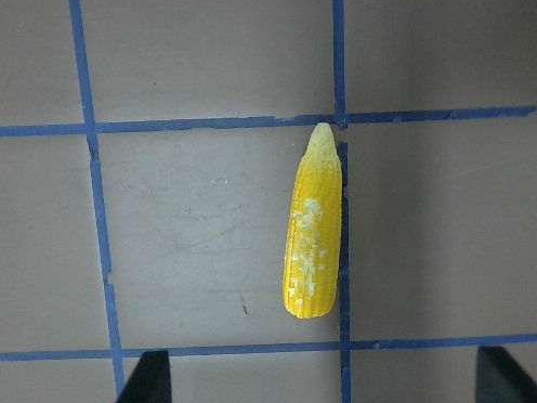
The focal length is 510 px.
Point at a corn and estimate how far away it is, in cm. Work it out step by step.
Pixel: (312, 255)
Endpoints: (306, 317), (323, 124)
Span in pixels = √((323 − 306)² + (317 − 124)²) = 194 px
True span ≈ 17.8 cm
Depth = focal length × true span ÷ span in pixels = 510 × 17.8 ÷ 194 = 46.8 cm
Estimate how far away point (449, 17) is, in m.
0.446
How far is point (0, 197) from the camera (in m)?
0.485
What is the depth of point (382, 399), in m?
0.532
